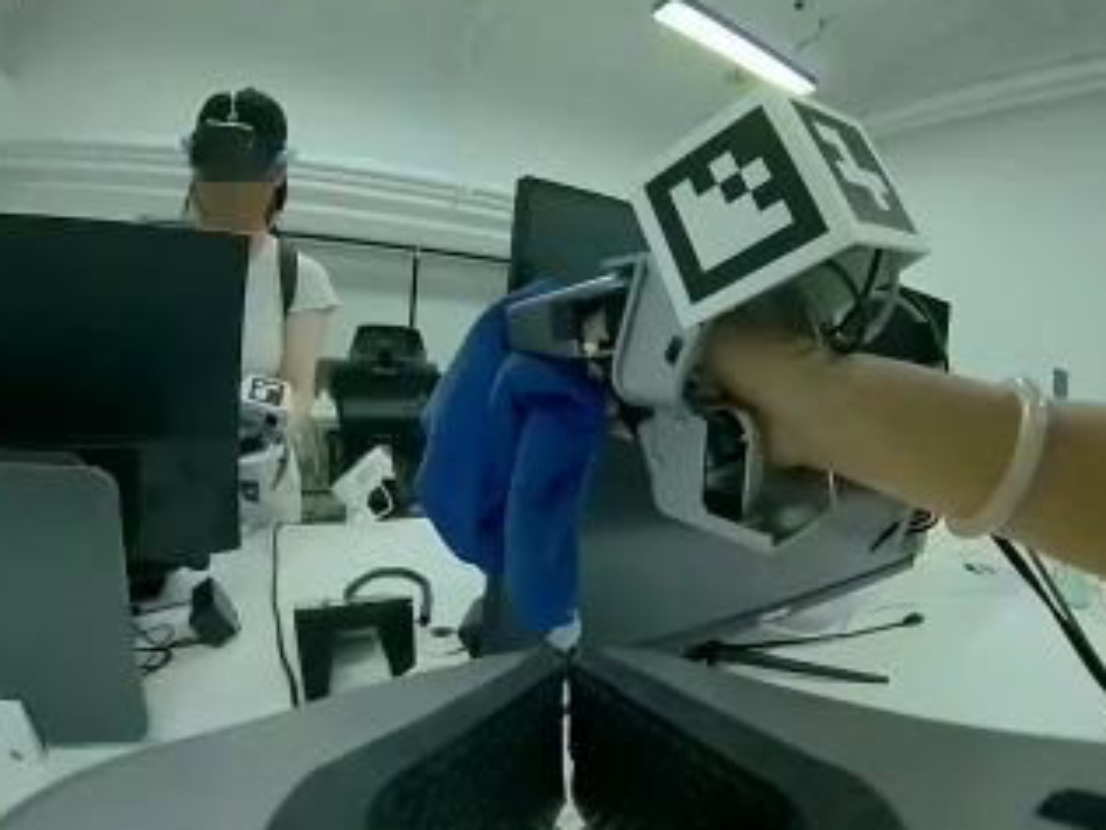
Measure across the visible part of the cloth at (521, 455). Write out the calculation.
Physical size ≈ 9.2 cm
Edge pixels: (425, 441), (594, 467)
Size in the image = sqrt((594 - 425)^2 + (467 - 441)^2) = 171 px
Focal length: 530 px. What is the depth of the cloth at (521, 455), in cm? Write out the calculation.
Distance = focal length * physical size / size in the image = 530 * 9.2 / 171 = 28.5 cm
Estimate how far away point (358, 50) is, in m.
2.764
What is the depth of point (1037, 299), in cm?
241.2
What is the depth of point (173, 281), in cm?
47.1
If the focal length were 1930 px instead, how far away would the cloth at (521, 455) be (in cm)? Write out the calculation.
Distance = focal length * physical size / size in the image = 1930 * 9.2 / 171 = 103.8 cm
